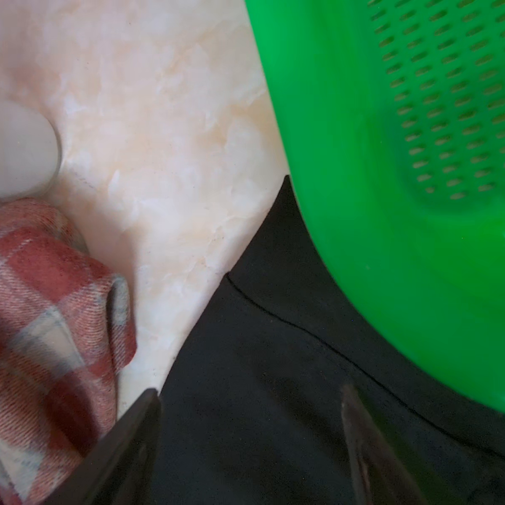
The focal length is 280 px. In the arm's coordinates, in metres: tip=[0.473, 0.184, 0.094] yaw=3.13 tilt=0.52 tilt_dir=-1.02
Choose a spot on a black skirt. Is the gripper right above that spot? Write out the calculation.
Black skirt: pixel (278, 415)
Where the gripper would land: (285, 333)
Offset right in the image ≈ -0.003 m
Offset up in the image ≈ -0.048 m
Image right, in the arm's axes = (cos(yaw), sin(yaw)) = (cos(3.13), sin(3.13)) = (-1.000, 0.012)
Image up, in the arm's axes = (-sin(yaw), cos(yaw)) = (-0.012, -1.000)
Move = offset right * image right + offset up * image up = -0.003 * (-1.000, 0.012) + (-0.048) * (-0.012, -1.000) = (0.004, 0.048) m
New position = tip + move = (0.473, 0.184) + (0.004, 0.048) = (0.477, 0.232) m
Length of the move = sqrt(0.004^2 + 0.048^2) = 0.048 m
Lined up (within 0.02 m)? 0.048 >= 0.02, so no
